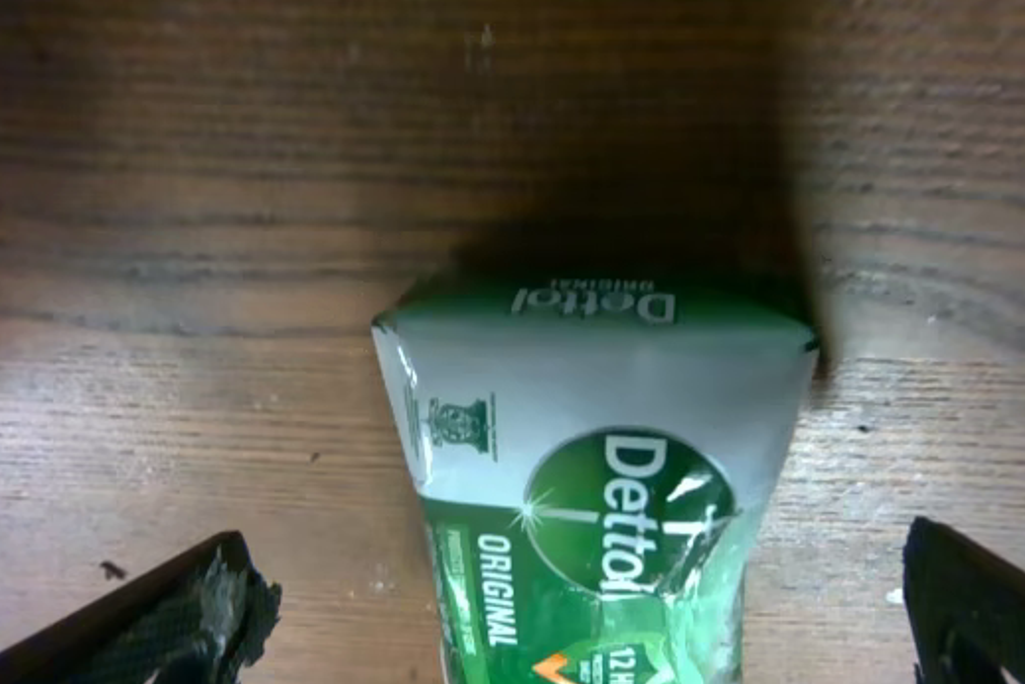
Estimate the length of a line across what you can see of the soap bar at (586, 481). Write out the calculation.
Real size ≈ 4.8 cm
Opposite edges: (413, 481), (775, 481)
Size in pixels = 775 − 413 = 362 px
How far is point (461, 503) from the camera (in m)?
0.086
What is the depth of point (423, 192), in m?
0.098
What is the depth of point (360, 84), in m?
0.090
